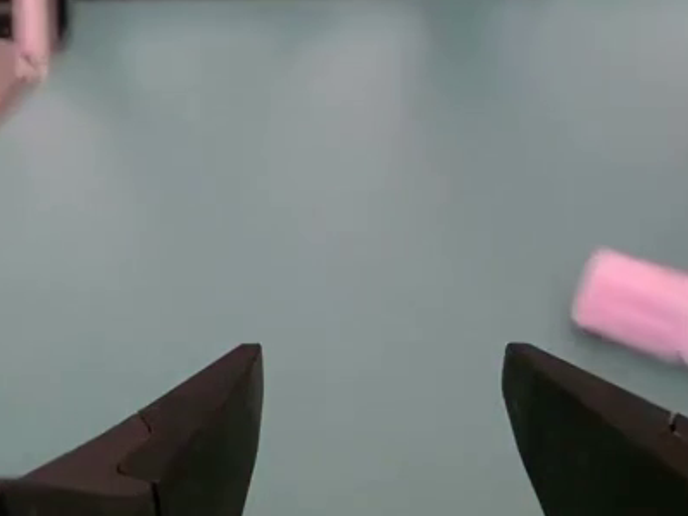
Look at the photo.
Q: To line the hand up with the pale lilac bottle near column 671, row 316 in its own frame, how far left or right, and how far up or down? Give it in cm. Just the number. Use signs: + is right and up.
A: 12.0, -3.6
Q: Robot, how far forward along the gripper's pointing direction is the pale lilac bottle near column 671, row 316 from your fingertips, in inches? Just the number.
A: 3.8
